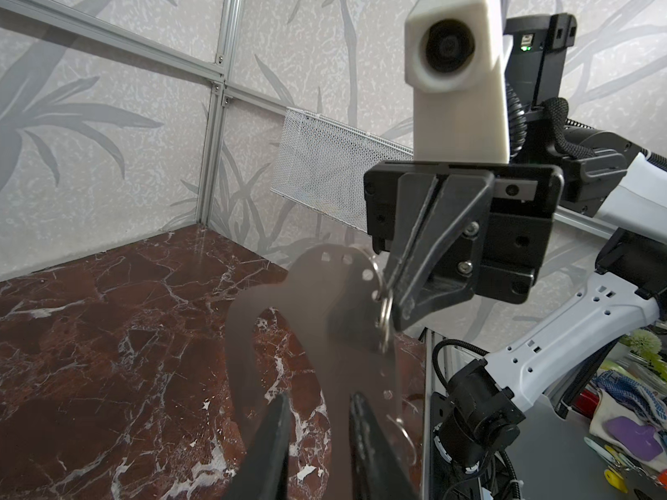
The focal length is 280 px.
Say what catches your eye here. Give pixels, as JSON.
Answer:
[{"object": "keyring", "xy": [385, 320]}]

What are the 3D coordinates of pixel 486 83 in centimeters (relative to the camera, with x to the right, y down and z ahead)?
(6.9, -7.1, 13.1)

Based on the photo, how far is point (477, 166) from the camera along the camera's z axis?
0.16 metres

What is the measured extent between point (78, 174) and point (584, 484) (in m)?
1.05

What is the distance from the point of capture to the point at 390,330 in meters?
0.11

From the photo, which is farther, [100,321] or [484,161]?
[100,321]

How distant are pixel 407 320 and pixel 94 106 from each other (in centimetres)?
67.1

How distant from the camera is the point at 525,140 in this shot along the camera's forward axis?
229 millimetres

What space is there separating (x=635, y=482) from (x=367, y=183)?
742mm

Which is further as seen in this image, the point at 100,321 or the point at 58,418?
the point at 100,321

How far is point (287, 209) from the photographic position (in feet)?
2.60

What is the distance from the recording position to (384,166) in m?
0.18

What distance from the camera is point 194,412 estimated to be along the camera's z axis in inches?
14.64

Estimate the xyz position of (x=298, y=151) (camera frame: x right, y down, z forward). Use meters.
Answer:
(-0.088, -0.228, 0.692)

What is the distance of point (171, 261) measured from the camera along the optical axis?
0.63 meters

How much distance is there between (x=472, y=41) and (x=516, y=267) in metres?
0.11

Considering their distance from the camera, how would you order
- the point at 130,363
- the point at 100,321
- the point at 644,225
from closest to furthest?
1. the point at 644,225
2. the point at 130,363
3. the point at 100,321

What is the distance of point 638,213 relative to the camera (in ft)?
0.91
